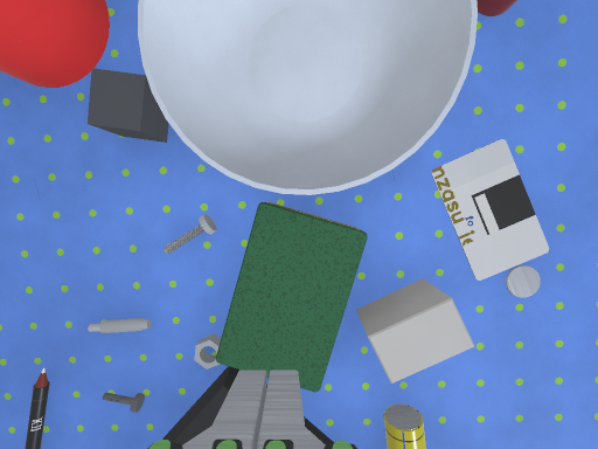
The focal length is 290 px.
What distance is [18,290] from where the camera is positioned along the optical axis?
0.219 metres

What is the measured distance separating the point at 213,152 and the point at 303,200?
7.0 cm

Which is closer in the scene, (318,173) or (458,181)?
(318,173)

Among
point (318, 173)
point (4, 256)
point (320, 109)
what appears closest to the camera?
point (318, 173)

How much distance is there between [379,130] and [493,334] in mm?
168

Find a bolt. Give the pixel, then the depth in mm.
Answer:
(204, 226), 196 mm

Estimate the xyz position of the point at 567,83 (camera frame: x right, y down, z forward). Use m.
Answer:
(0.180, -0.095, 0.194)

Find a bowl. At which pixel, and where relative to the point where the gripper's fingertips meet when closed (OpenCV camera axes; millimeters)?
(306, 83), offset (16, -153, 95)

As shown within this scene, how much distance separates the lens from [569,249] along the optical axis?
20.2 cm

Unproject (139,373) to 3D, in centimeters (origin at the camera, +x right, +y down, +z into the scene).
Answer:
(-12.2, 11.4, 22.0)

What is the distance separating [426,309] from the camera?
0.165 m

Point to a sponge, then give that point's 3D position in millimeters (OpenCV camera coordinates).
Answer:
(291, 294), at (-5, 43, 179)

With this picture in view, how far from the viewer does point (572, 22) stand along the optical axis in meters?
0.191

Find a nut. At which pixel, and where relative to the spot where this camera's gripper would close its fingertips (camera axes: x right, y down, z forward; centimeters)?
(203,354), offset (-5.9, 3.9, 11.1)

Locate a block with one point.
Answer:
(414, 329)

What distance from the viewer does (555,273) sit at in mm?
203

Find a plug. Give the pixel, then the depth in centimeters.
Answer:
[120,325], 20.9 centimeters

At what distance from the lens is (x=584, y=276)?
20.3 cm

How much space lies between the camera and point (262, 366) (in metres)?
0.183

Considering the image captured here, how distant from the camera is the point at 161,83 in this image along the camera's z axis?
162mm

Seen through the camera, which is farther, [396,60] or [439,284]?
[439,284]

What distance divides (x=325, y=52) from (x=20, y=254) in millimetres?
267

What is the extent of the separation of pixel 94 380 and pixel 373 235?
239mm
